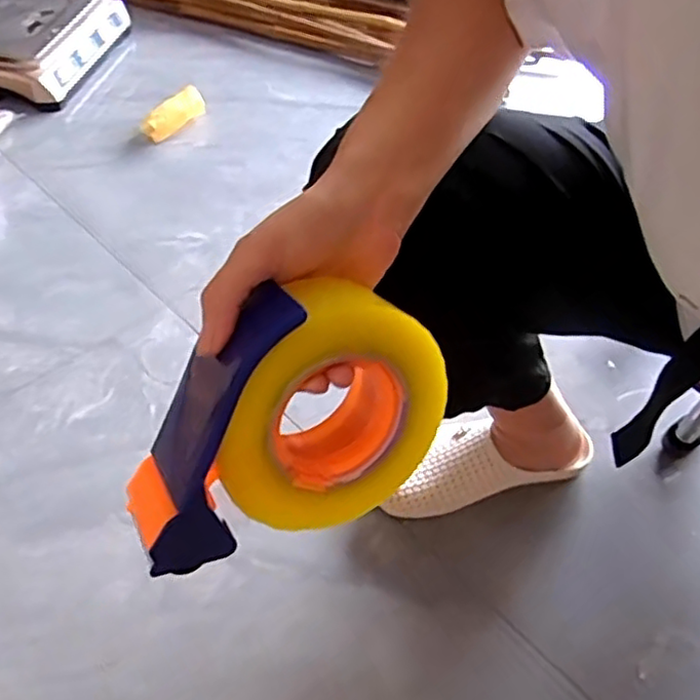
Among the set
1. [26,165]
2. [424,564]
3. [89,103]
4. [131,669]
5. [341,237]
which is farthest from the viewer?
[89,103]

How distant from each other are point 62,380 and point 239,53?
2.616 feet

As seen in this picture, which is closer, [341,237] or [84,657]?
[341,237]

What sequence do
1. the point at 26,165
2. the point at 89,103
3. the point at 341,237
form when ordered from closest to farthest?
the point at 341,237 → the point at 26,165 → the point at 89,103

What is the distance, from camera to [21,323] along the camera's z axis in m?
0.86

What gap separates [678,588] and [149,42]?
1286mm

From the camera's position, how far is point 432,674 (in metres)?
0.61

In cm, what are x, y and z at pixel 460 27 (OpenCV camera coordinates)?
(6.1, -17.9, 36.8)

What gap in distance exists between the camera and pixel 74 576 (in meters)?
0.66

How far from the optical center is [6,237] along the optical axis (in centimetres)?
96.5

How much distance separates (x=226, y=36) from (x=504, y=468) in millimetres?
1072

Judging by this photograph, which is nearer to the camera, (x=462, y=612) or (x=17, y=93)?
(x=462, y=612)

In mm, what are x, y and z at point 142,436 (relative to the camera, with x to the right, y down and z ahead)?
(-237, 99, 755)

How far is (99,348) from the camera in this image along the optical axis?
83.1cm

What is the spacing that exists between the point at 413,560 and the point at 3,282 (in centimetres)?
66.9

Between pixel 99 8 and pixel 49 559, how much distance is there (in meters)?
1.02

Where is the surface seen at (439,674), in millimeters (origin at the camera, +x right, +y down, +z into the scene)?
(83, 299, 609)

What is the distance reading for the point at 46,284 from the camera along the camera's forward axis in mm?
907

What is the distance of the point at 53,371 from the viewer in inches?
31.95

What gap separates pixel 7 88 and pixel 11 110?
0.04 metres

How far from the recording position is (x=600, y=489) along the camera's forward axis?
0.72m

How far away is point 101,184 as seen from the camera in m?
1.04

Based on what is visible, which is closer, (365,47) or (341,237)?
(341,237)
